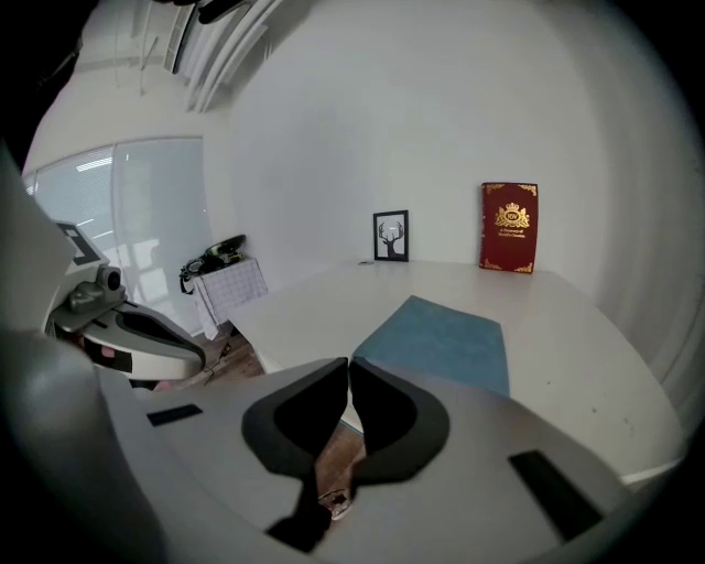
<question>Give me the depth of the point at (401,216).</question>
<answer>Roughly 60.0 centimetres.</answer>
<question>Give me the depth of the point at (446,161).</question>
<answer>Roughly 44.7 centimetres.</answer>
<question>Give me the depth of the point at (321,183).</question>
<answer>Roughly 75.6 centimetres.</answer>
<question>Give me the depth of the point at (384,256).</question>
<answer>Roughly 67.6 centimetres.</answer>
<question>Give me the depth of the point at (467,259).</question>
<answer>Roughly 51.2 centimetres.</answer>
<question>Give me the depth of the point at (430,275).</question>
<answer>Roughly 44.3 centimetres.</answer>
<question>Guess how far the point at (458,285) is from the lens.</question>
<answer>Roughly 35.7 centimetres.</answer>
